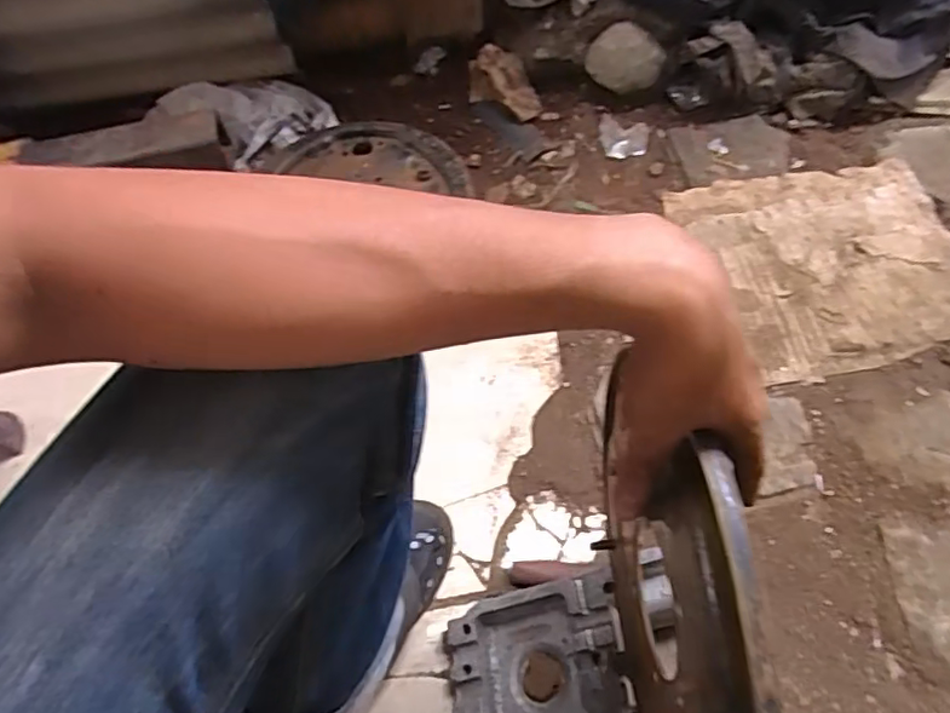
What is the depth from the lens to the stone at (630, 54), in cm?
99.6
